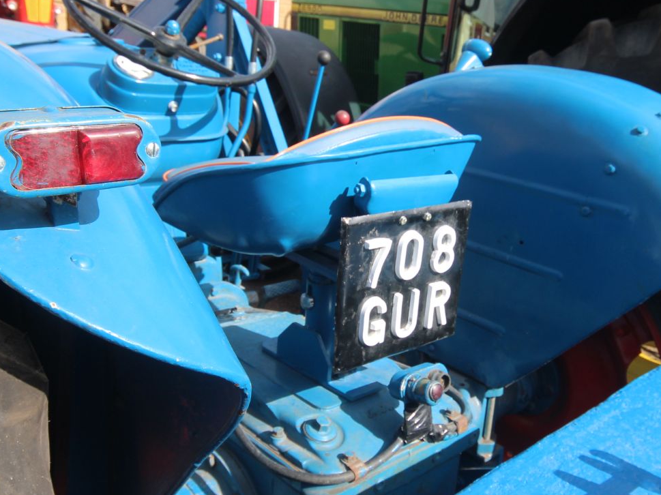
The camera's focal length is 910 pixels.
Query: Estimate the distance between the camera and the tail light housing at <55, 152>. Use metres. Round it. Just the number.
Result: 0.9
Query: Estimate the distance between the camera and the license plate. Use metres. Round it. Just the number.
Result: 1.2
Query: Estimate the distance between the camera and the point at <604, 245>. Use metres. Round it. Just the number.
Result: 1.4
Query: Estimate the distance between the camera and the point at <413, 188>. Use metres. Round it. Just the number.
Result: 1.2
Query: Estimate the distance between the camera and the point at <8, 144>. Use metres. Round it. Just the number.
Result: 0.8
Query: Estimate the distance between the camera and the point at <449, 437>. Use metres. Round it. Just the number.
Result: 1.4
Query: How far are the tail light housing at <55, 152> and the license plate at <398, 281> from each other in metres? Round it. Just the number.
Result: 0.5
